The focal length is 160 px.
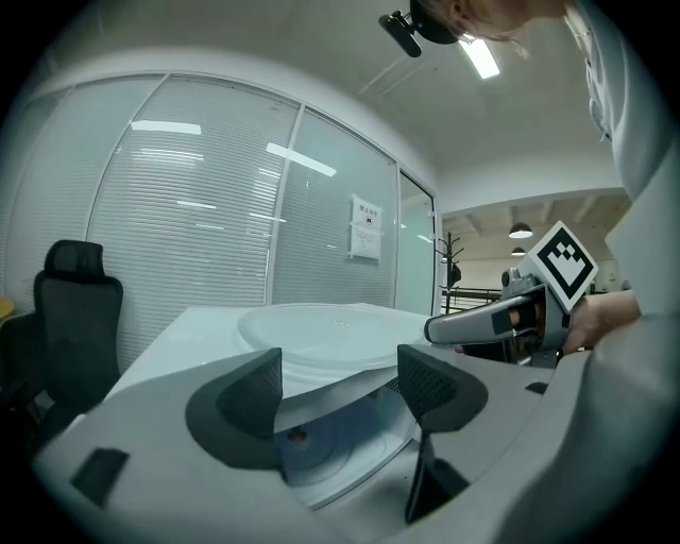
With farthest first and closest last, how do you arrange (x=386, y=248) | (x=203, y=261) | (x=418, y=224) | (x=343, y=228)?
(x=418, y=224), (x=386, y=248), (x=343, y=228), (x=203, y=261)

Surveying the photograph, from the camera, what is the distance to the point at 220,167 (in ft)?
2.087

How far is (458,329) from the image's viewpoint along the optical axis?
10.9 cm

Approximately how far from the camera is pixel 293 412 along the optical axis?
0.084m

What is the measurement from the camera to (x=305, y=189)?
918mm

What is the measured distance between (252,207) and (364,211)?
0.790 m

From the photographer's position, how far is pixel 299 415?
0.283 feet

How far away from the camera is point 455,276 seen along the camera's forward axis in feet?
5.618

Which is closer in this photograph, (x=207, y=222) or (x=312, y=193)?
(x=207, y=222)

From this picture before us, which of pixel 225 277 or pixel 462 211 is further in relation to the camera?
pixel 462 211

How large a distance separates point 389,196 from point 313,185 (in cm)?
76.0

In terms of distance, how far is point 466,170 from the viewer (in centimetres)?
164.4

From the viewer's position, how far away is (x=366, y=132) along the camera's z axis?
1216 millimetres

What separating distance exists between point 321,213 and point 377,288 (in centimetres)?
72.4

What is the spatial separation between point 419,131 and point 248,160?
2.557 meters

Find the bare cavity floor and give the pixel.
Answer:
(320,452)

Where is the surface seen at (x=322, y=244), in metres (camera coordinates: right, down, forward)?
(-0.120, -0.163, 0.990)

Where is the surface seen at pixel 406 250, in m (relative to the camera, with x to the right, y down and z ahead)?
(0.652, -0.208, 1.539)
